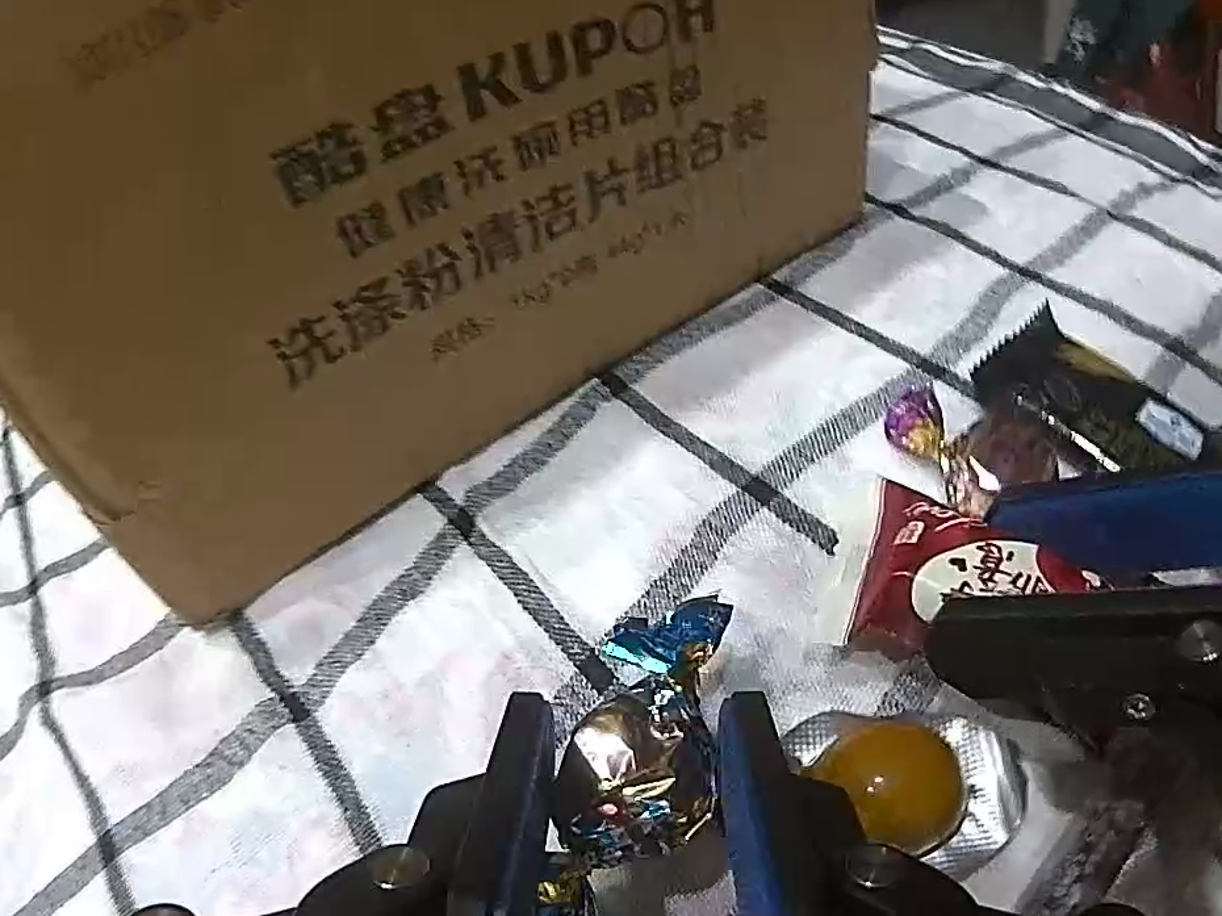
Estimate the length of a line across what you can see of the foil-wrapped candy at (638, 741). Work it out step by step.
Real size ≈ 3.7 cm
Edges: (629, 859), (649, 623)
Apparent size = √((649 − 629)² + (859 − 623)²) = 237 px
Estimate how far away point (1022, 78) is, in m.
0.306
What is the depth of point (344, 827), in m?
0.142
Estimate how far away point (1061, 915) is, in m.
0.107
